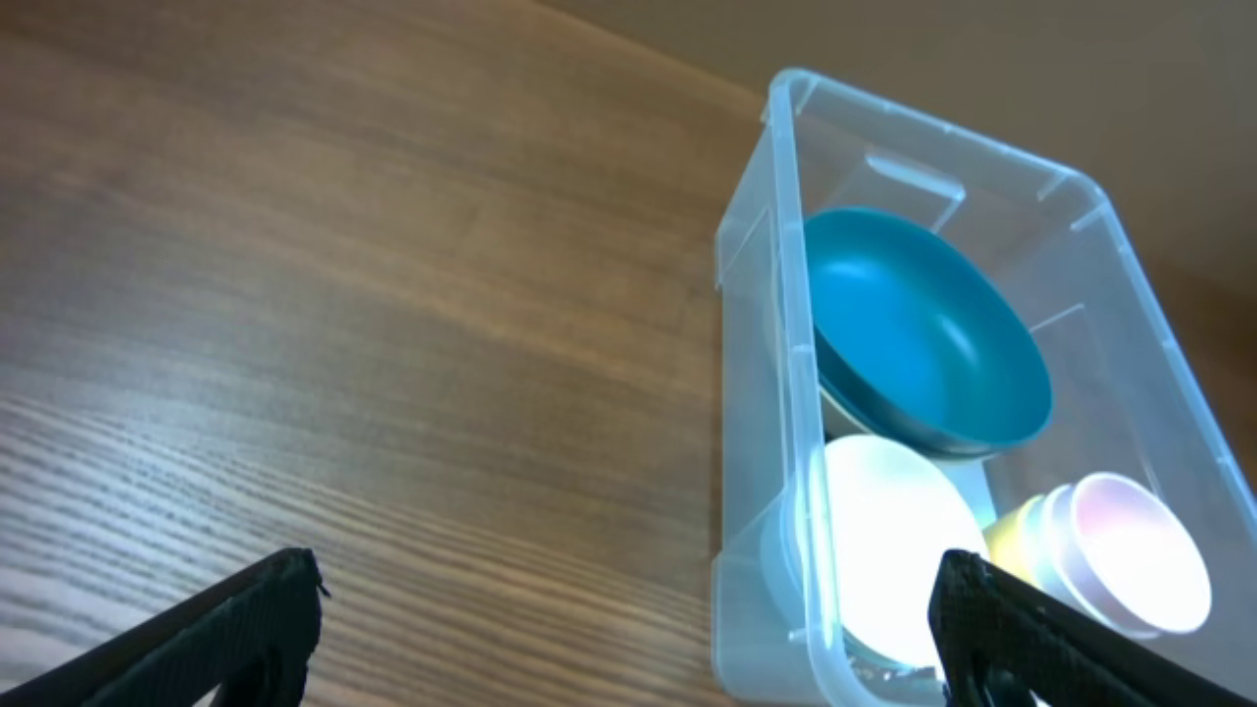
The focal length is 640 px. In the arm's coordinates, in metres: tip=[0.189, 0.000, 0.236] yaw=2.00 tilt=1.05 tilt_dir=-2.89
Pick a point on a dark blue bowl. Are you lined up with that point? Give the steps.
Dark blue bowl: pixel (931, 366)
Going straight down, the gripper lands at: (465, 699)
Offset right in the image: about 0.306 m
Offset up in the image: about 0.228 m
Image right, in the arm's axes = (cos(yaw), sin(yaw)) = (cos(2.00), sin(2.00)) = (-0.416, 0.909)
Image up, in the arm's axes = (-sin(yaw), cos(yaw)) = (-0.909, -0.416)
Move = offset right * image right + offset up * image up = 0.306 * (-0.416, 0.909) + 0.228 * (-0.909, -0.416) = (-0.335, 0.183) m
New position = tip + move = (0.189, 0.000) + (-0.335, 0.183) = (-0.146, 0.183) m
Distance to move = sqrt((-0.335)^2 + 0.183^2) = 0.382 m
Lined up (within 0.02 m)? 0.382 >= 0.02, so no
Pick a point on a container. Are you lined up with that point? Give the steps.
Container: pixel (853, 150)
Going straight down, the gripper lands at: (465, 699)
Offset right in the image: about 0.216 m
Offset up in the image: about 0.353 m
Image right, in the arm's axes = (cos(yaw), sin(yaw)) = (cos(2.00), sin(2.00)) = (-0.416, 0.909)
Image up, in the arm's axes = (-sin(yaw), cos(yaw)) = (-0.909, -0.416)
Move = offset right * image right + offset up * image up = 0.216 * (-0.416, 0.909) + 0.353 * (-0.909, -0.416) = (-0.411, 0.049) m
New position = tip + move = (0.189, 0.000) + (-0.411, 0.049) = (-0.222, 0.049) m
Distance to move = sqrt((-0.411)^2 + 0.049^2) = 0.414 m
Lined up (within 0.02 m)? 0.414 >= 0.02, so no
